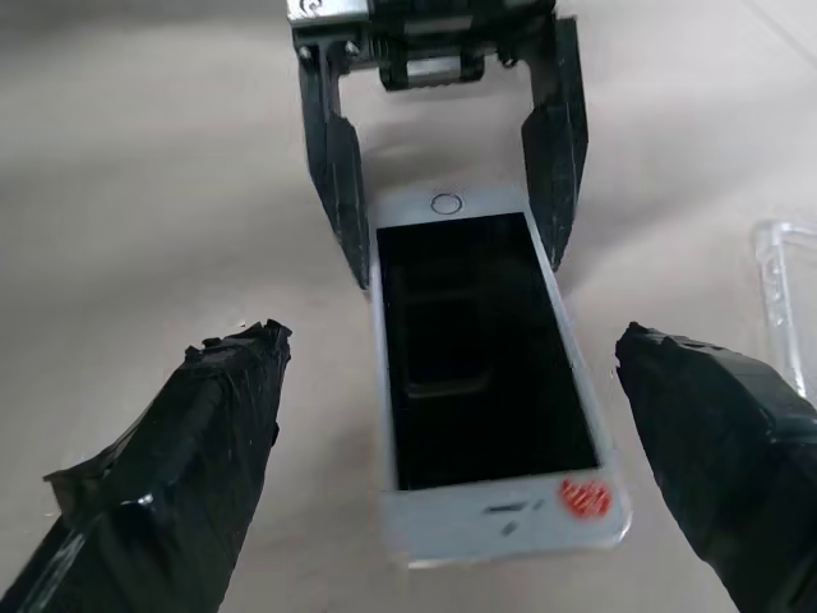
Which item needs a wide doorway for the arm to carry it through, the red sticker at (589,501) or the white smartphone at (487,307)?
the white smartphone

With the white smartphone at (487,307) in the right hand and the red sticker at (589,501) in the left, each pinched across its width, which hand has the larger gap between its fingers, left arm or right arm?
right arm

